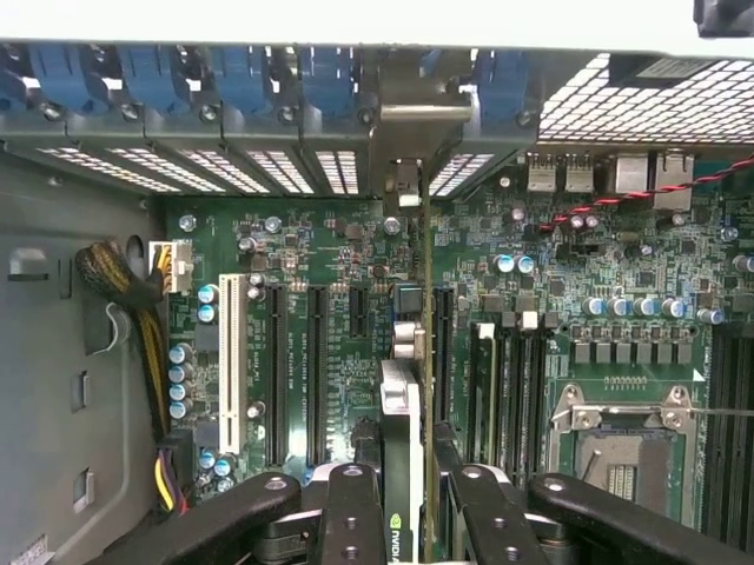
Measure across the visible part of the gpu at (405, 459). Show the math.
Physical size ≈ 1.1 cm
Edge pixels: (383, 460), (422, 459)
Apparent size = sqrt((422 - 383)^2 + (460 - 459)^2) = 39 px
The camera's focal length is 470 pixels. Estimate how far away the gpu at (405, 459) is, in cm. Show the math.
Depth = focal length * physical size / apparent size = 470 * 1.1 / 39 = 13.3 cm
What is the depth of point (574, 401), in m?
0.235
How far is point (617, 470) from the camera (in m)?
0.237
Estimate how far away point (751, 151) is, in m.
0.200
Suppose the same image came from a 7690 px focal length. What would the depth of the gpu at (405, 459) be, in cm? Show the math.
Depth = focal length * physical size / apparent size = 7690 * 1.1 / 39 = 216.9 cm
